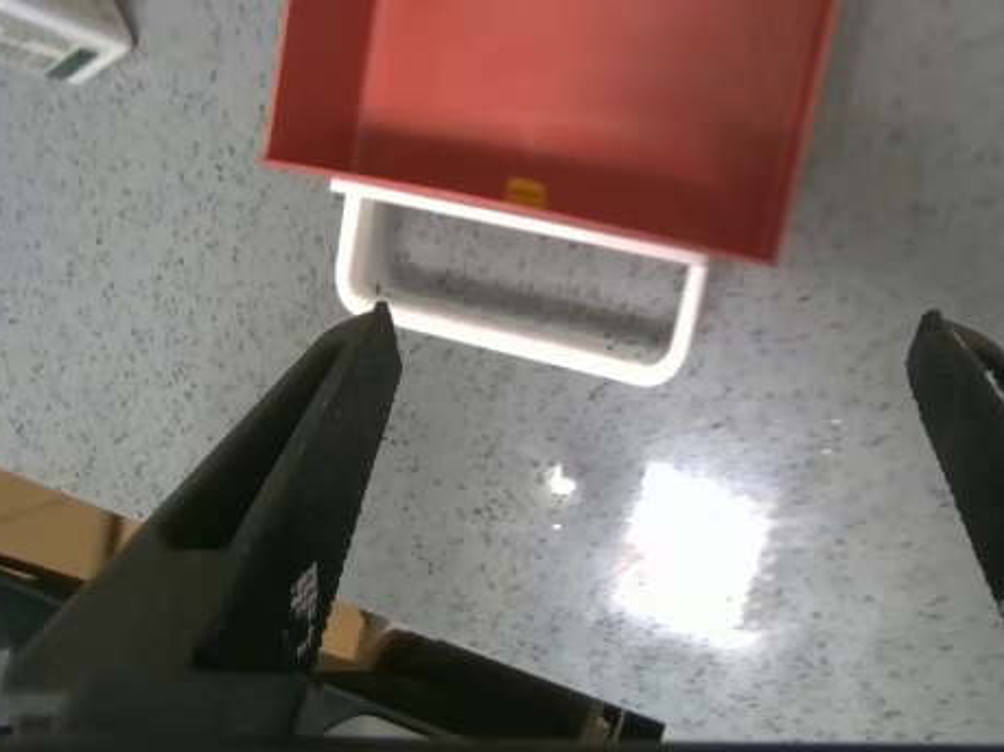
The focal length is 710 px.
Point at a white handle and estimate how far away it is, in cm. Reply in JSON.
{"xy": [436, 318], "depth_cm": 29.4}
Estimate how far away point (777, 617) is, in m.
0.313
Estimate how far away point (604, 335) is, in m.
0.315
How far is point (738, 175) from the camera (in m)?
0.293
